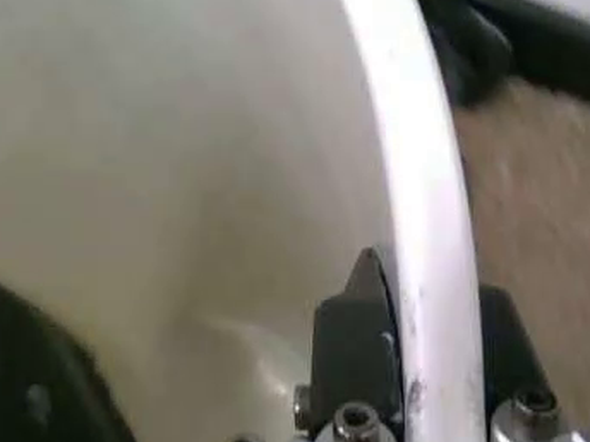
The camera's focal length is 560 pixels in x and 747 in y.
please estimate depth for the surface at x=160, y=95
1. 0.295 m
2. 0.119 m
3. 0.187 m
3.
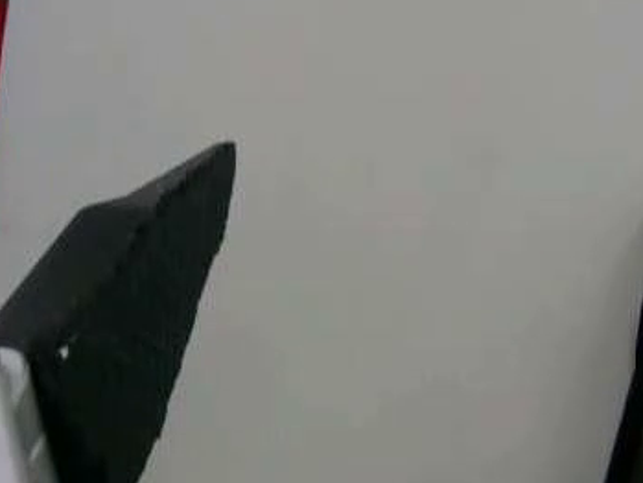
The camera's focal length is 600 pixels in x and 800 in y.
please estimate depth for the surface at x=347, y=63
1. 0.164 m
2. 0.354 m
3. 0.521 m
4. 0.241 m
3.
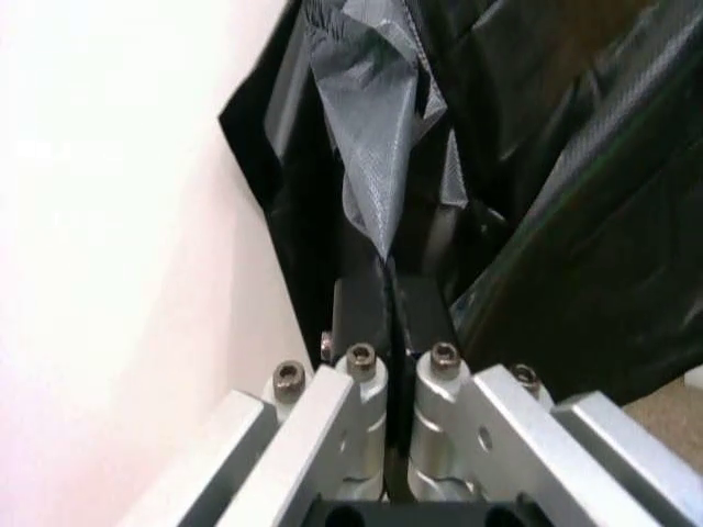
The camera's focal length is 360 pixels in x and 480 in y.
please estimate depth for the surface at x=19, y=315
1. 0.056 m
2. 0.101 m
3. 0.181 m
4. 0.326 m
3.
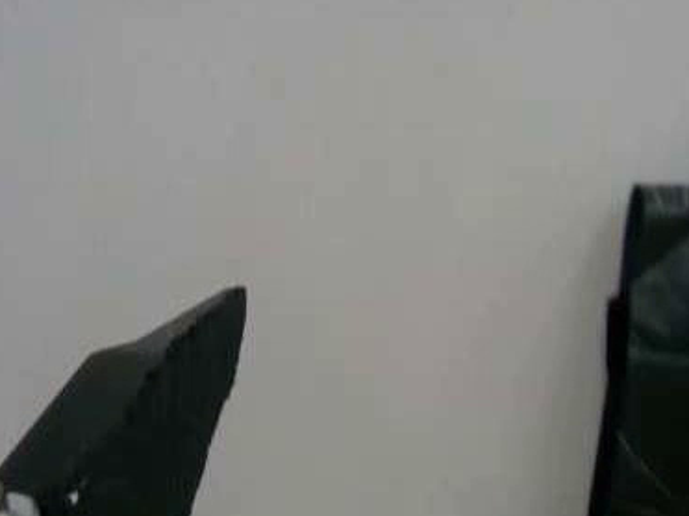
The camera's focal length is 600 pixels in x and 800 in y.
please estimate depth for the surface at x=362, y=381
1. 0.816 m
2. 1.249 m
3. 1.911 m
4. 0.533 m
4.
